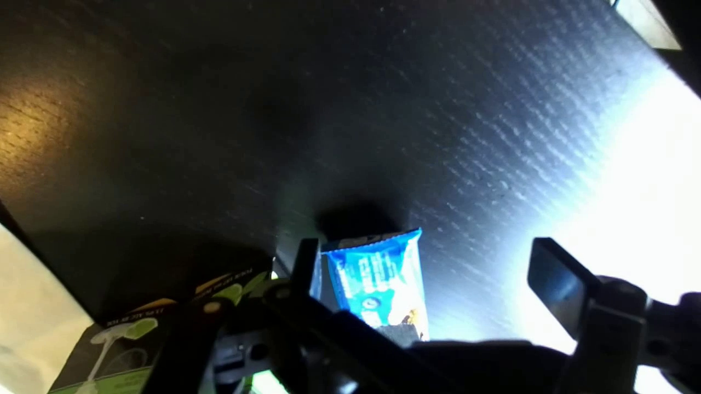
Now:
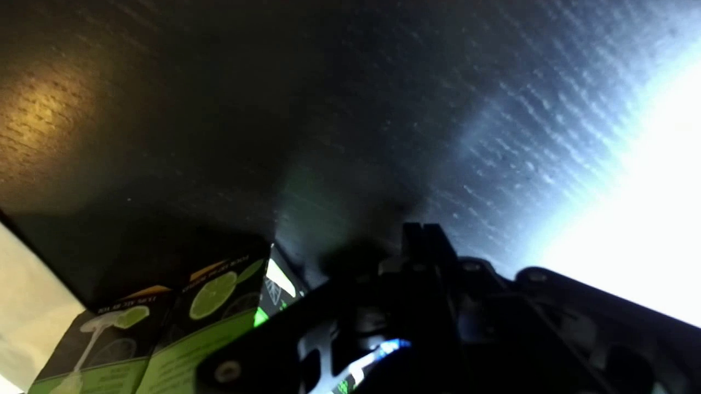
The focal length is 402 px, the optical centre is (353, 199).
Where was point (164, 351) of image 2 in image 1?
hidden
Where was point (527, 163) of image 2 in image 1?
[501, 182]
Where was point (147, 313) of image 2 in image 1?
[155, 324]
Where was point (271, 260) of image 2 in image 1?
[274, 273]
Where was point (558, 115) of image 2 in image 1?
[527, 140]
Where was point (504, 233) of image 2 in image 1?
[483, 245]
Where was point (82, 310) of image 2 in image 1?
[90, 323]
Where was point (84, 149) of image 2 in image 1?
[104, 172]
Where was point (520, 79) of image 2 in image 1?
[493, 110]
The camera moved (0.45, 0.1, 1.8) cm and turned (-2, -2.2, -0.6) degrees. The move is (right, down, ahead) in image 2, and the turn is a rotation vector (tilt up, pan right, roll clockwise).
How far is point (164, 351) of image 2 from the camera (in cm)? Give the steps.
Same point in image 1: hidden, so can't triangulate
Estimated depth ≈ 15.9 cm
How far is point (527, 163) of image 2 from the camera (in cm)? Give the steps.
Same point in image 1: (501, 182)
Lens distortion: small
Corrected for the turn = (501, 182) rotated by (2, 2.2, 0.6) degrees = (519, 169)
Disparity in x = 519 - 527 = -8 px, too small to triangulate
Estimated depth ≈ 16.0 cm
